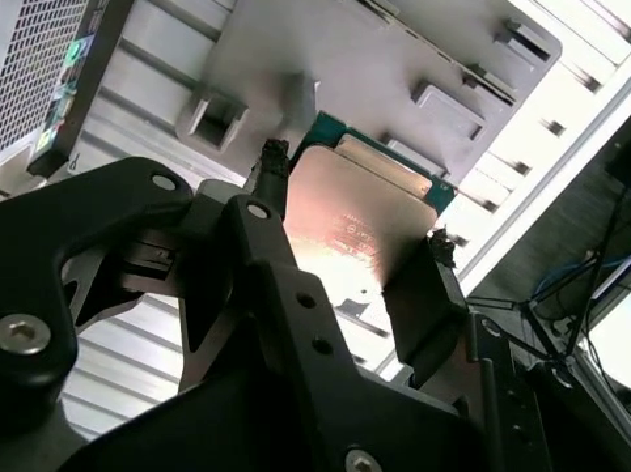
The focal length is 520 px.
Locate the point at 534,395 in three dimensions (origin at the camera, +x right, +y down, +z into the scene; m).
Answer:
(0.042, 0.030, 0.098)

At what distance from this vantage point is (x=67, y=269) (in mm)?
80

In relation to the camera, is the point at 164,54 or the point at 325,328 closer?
the point at 325,328

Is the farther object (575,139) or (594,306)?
(594,306)

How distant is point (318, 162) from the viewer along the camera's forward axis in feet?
0.47

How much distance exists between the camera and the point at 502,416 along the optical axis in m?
0.09

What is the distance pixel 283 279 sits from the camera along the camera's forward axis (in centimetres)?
8.8

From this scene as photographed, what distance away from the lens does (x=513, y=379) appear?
0.10 meters

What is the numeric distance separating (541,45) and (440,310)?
0.978 ft

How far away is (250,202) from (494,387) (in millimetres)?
61

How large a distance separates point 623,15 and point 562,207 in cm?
110.8

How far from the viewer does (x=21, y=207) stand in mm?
81

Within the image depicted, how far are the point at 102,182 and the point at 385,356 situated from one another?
0.46m

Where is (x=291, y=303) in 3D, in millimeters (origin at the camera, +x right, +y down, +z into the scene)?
(-4, 11, 83)

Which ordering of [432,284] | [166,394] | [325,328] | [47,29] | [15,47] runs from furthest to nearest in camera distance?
[166,394] > [47,29] > [15,47] > [432,284] > [325,328]

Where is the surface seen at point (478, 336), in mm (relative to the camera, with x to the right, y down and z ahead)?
(35, 22, 112)

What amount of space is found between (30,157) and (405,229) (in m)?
0.31

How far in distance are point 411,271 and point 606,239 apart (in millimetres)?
1385

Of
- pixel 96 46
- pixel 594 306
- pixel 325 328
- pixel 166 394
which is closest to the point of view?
pixel 325 328

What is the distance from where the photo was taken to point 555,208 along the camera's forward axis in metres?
1.39

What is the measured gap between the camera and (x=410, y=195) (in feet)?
0.48

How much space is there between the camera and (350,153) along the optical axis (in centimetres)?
14.3

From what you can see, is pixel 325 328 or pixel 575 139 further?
pixel 575 139
